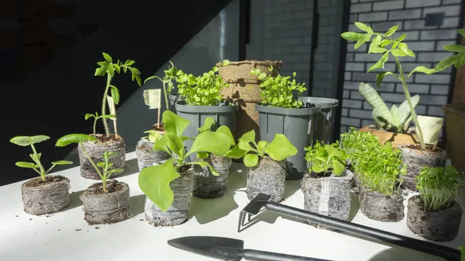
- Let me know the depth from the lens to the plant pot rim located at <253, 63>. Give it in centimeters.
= 40.9
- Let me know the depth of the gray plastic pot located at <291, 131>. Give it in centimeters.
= 36.1
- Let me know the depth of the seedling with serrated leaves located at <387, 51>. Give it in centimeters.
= 28.8
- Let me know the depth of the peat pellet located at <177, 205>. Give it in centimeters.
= 27.2
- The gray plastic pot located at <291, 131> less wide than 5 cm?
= no
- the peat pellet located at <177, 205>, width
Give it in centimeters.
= 3.7
